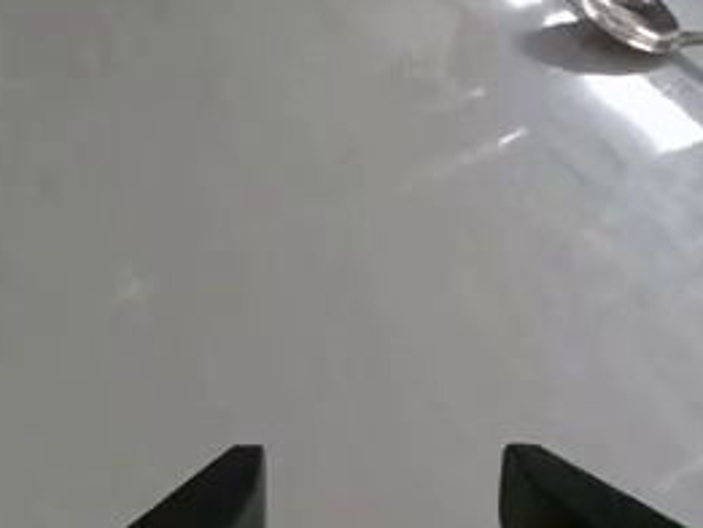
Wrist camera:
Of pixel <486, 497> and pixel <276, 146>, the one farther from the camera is pixel <276, 146>.
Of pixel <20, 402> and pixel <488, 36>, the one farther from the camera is pixel <488, 36>.
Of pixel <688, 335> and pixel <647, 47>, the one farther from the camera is pixel <647, 47>.
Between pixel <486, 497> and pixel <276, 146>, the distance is 5.3 inches.
